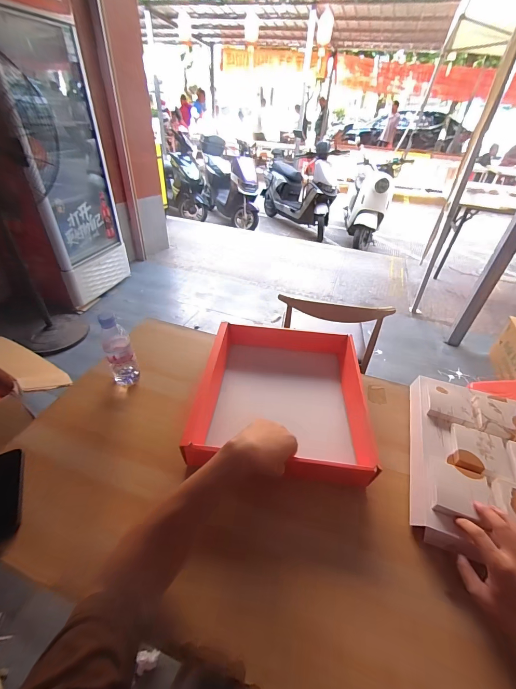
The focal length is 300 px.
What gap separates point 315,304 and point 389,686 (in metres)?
0.981

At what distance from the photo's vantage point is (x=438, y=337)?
2.157 m

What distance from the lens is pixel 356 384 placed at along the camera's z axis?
0.655 metres

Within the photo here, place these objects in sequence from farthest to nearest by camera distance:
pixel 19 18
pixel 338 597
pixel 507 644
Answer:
pixel 19 18, pixel 338 597, pixel 507 644

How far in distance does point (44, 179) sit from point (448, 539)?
2.424 m

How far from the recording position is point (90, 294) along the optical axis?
91.63 inches

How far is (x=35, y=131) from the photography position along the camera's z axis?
1632mm

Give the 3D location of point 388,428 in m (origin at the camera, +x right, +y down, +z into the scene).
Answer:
(0.301, 0.195, 0.685)

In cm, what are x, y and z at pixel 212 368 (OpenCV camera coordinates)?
(-10.1, 5.4, 65.8)

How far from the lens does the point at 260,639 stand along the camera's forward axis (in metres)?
0.430

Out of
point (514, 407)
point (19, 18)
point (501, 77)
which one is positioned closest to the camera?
point (514, 407)

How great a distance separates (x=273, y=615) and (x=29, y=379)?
1.146 metres

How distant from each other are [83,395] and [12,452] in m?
0.153

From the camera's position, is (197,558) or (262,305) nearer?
(197,558)

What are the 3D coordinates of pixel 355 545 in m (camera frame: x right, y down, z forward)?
(0.159, 0.325, 0.479)

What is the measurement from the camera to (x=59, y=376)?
1.276 m

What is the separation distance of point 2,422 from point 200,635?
3.326 ft

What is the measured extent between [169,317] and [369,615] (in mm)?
2065

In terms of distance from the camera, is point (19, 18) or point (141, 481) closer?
point (141, 481)

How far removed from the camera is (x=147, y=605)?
14.61 inches

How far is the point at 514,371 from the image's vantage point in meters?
1.711

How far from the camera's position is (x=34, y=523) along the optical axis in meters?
0.500

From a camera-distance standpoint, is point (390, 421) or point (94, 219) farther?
point (94, 219)
